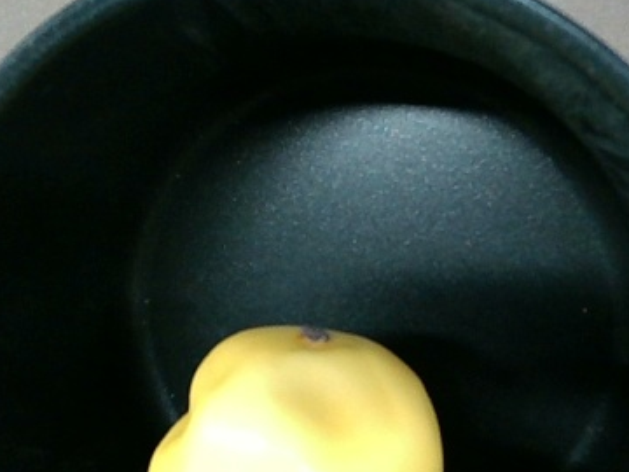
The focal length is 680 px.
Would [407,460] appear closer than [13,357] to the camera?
Yes

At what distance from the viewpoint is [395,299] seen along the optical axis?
203mm

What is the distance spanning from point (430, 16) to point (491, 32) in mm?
14

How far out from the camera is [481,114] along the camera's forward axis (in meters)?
0.189

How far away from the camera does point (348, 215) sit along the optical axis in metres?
0.205

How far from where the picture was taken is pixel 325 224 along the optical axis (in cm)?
20.7

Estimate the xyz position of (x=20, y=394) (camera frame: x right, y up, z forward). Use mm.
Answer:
(-76, -41, 177)

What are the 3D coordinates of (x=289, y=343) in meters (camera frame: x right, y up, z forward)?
(-0.005, -0.024, 0.148)

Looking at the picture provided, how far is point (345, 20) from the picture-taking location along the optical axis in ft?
0.495

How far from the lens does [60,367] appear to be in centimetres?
19.2

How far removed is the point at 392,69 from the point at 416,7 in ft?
0.223

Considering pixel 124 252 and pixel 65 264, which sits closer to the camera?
pixel 65 264

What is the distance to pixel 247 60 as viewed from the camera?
0.591 ft

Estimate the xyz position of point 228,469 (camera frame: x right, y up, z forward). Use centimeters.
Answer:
(-1.7, -4.7, 13.4)

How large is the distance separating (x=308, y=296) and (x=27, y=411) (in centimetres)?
8.5

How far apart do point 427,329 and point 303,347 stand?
0.066 metres

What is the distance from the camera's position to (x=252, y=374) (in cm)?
14.1

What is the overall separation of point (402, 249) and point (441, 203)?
0.018 m

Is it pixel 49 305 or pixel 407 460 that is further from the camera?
pixel 49 305

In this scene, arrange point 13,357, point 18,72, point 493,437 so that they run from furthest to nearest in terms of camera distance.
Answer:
point 493,437 → point 13,357 → point 18,72

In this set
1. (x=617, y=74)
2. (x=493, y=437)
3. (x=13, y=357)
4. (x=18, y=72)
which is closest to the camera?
(x=617, y=74)

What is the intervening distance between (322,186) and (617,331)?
95 mm

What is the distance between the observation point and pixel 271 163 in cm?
21.0
